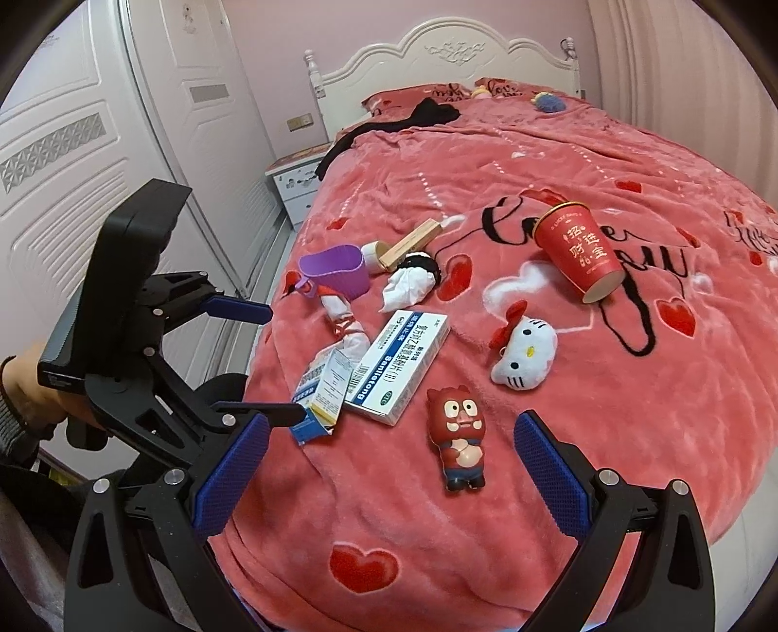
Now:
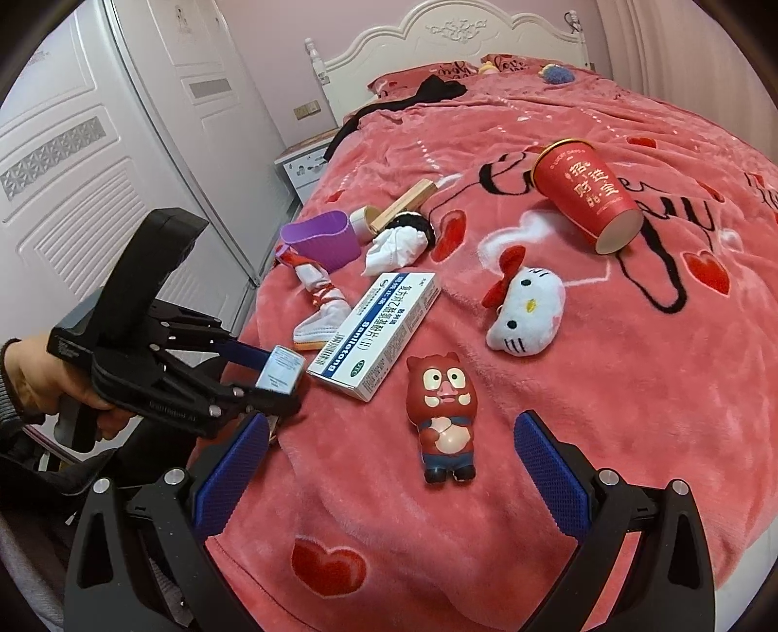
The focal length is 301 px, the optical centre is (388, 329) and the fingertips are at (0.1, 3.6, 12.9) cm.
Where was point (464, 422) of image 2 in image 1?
[477, 443]
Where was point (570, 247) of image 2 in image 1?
[561, 297]
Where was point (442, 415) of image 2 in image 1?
[461, 437]
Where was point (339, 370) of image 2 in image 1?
[368, 398]
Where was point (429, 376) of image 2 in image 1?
[449, 406]
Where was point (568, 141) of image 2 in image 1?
[567, 204]
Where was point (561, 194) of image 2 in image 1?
[558, 251]
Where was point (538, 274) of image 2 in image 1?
[537, 326]
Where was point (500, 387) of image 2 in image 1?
[502, 413]
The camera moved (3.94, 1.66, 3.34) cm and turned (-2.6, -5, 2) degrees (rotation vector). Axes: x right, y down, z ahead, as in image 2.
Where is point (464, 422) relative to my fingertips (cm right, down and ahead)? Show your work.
Match in image 1: (477, 443)
Lens distortion: too large to triangulate
Depth by eye ~ 15.3 cm
Right of the camera ~ 4.1 cm
Down from the camera ~ 5.0 cm
Offset = (right, down, depth) - fingertips = (4.1, 5.0, 15.3) - (0.1, 3.6, 12.9) = (4.0, 1.4, 2.4) cm
Is that point where the fingertips would close? no
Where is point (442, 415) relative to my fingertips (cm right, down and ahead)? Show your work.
Match in image 1: (461, 437)
Lens distortion: too large to triangulate
Depth by eye ~ 15.4 cm
Right of the camera ~ 2.9 cm
Down from the camera ~ 4.6 cm
Offset = (right, down, depth) - fingertips = (2.9, 4.6, 15.4) - (0.1, 3.6, 12.9) = (2.8, 1.0, 2.5) cm
Is that point where the fingertips would close? no
